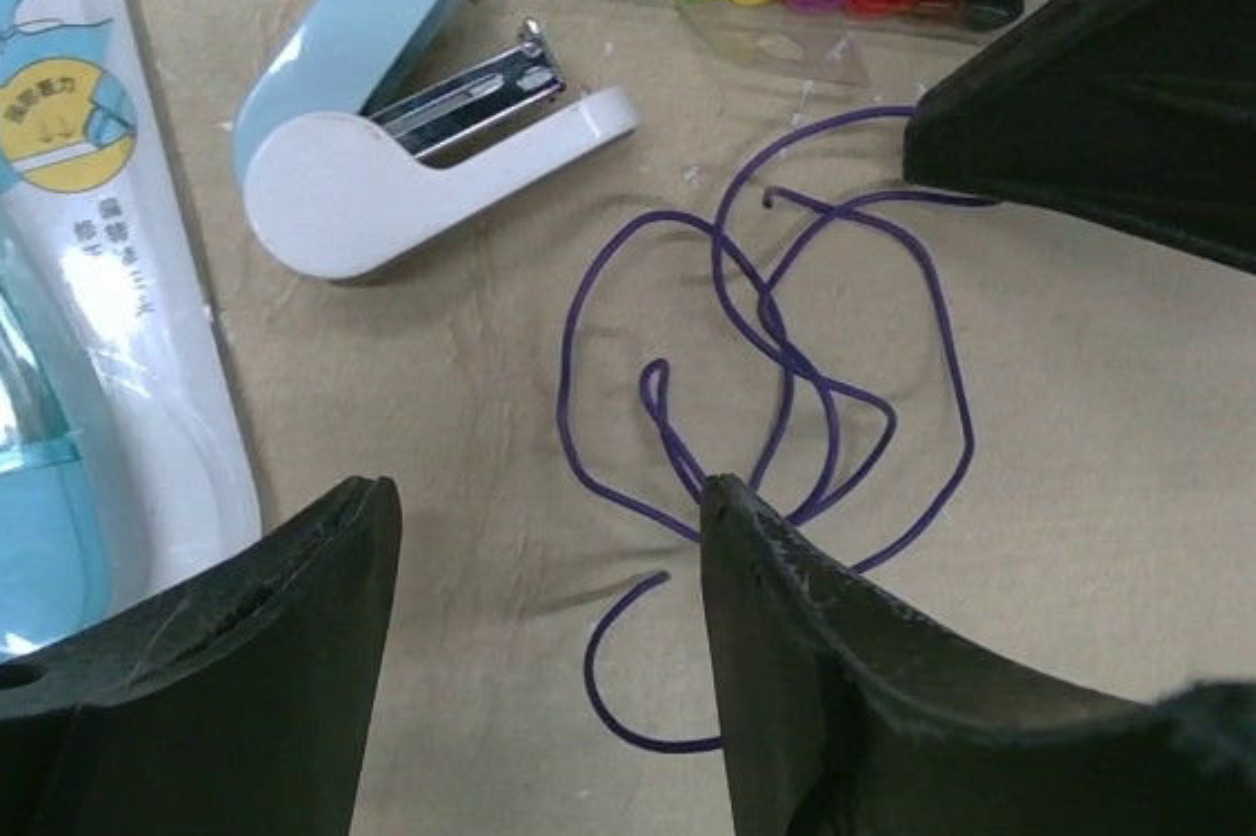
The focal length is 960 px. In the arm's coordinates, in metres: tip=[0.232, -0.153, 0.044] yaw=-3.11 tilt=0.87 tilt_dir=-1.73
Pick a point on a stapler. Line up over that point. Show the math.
Stapler: pixel (370, 172)
Going straight down, the gripper lands at: (515, 472)
Error right in the image ≈ -0.027 m
Error up in the image ≈ 0.050 m
Image right, in the arm's axes = (cos(yaw), sin(yaw)) = (cos(-3.11), sin(-3.11)) = (-1.000, -0.032)
Image up, in the arm's axes = (-sin(yaw), cos(yaw)) = (0.032, -1.000)
Move = error right × image right + error up × image up = -0.027 × (-1.000, -0.032) + 0.050 × (0.032, -1.000) = (0.029, -0.049) m
Goal = tip + move = (0.232, -0.153) + (0.029, -0.049) = (0.261, -0.202) m
Length of the move = √(0.029² + (-0.049)²) = 0.057 m
Lined up to begin with (within 0.02 m)? 0.057 ≥ 0.02, so no
